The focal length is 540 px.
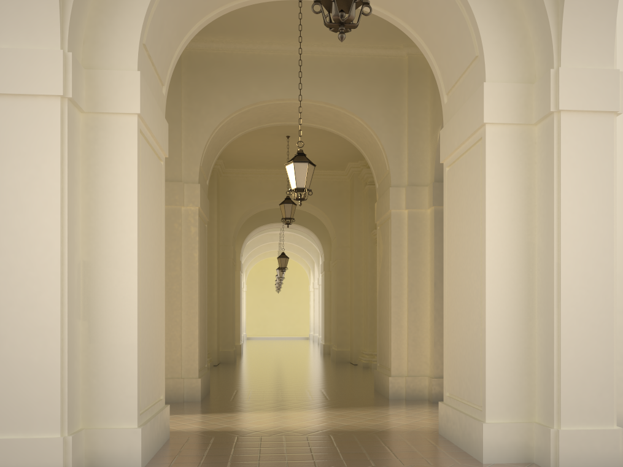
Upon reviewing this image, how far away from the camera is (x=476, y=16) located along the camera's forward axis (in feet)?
20.0

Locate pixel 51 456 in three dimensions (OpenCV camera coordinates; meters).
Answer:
(-2.38, 2.02, 4.67)

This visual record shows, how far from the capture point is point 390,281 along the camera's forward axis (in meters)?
10.2

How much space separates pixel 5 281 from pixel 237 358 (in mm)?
15633

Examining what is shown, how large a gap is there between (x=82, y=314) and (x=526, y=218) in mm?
4699

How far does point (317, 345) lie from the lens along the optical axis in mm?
29669

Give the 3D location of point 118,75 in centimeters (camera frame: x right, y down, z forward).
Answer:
(-193, -155, 567)

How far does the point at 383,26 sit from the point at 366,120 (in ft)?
5.15

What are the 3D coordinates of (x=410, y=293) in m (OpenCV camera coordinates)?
(1.85, 1.11, 10.04)

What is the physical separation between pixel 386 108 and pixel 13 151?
7.10 m

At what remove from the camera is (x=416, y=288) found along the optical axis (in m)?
10.1

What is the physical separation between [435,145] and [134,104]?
19.7 feet

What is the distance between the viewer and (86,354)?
524 cm

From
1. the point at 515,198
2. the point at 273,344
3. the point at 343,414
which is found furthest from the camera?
the point at 273,344

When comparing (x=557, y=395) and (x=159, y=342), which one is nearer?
(x=557, y=395)

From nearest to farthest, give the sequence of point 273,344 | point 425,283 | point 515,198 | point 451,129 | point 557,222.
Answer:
1. point 557,222
2. point 515,198
3. point 451,129
4. point 425,283
5. point 273,344

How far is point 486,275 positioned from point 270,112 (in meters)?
6.68

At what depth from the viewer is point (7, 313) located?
4876mm

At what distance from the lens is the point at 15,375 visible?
15.7 ft

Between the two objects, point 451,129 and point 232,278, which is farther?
point 232,278

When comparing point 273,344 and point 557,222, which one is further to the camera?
point 273,344

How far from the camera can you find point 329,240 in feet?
76.7

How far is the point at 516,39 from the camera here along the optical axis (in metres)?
6.09
